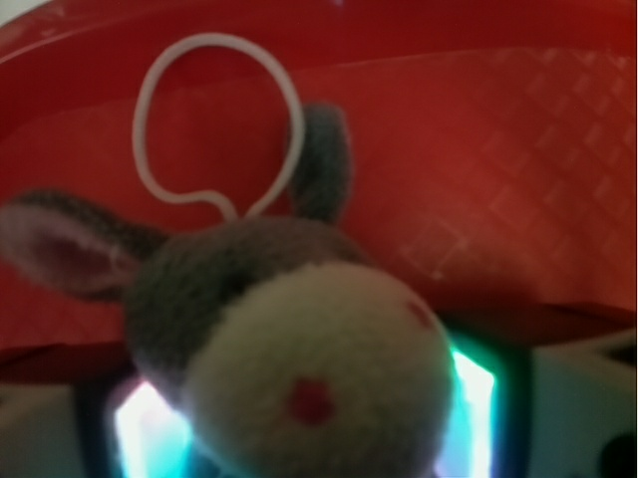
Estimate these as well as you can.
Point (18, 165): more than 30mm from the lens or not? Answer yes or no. yes
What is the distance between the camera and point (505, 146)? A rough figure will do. Its depth is about 6cm.
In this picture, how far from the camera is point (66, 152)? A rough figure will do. Approximately 6cm.
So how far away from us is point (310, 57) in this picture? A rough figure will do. Roughly 6cm from the viewpoint.
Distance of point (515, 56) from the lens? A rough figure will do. It's 6cm away.
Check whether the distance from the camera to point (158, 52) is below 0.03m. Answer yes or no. no
